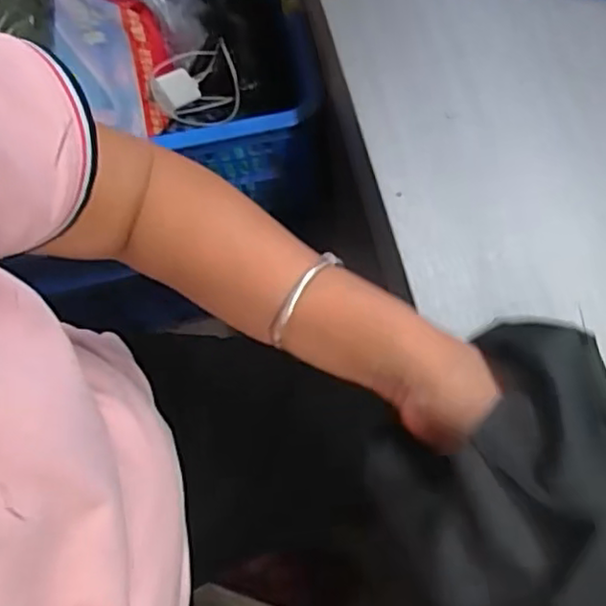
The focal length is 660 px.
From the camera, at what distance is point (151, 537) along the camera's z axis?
42.6cm

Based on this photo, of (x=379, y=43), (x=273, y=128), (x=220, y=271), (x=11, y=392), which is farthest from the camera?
(x=273, y=128)

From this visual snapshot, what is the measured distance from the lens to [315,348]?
1.232 feet

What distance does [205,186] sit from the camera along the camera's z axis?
401 millimetres

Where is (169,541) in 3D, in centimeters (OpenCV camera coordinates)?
(-8.1, 14.9, 44.6)

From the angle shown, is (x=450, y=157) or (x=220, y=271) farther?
(x=450, y=157)

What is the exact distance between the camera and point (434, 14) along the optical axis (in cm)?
52.1

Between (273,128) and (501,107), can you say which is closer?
(501,107)

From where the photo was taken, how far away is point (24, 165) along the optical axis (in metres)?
0.29

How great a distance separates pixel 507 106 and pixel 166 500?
37.9cm

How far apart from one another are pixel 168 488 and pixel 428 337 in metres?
0.22

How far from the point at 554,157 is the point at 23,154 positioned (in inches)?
14.51

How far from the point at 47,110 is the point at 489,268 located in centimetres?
30.3

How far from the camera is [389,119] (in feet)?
1.66

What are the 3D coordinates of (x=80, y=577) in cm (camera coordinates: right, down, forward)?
(-9.9, 12.4, 33.1)

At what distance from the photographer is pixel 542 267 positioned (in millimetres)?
463

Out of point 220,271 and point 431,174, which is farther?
point 431,174

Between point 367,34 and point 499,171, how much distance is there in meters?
0.16

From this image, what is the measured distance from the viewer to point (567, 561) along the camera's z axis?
0.27 metres

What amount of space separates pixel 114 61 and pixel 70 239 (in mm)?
578

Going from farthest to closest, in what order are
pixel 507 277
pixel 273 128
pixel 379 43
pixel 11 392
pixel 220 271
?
pixel 273 128 > pixel 379 43 > pixel 507 277 > pixel 220 271 > pixel 11 392

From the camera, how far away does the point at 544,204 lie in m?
0.47

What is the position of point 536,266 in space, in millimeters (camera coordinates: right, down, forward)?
(172, -27, 464)
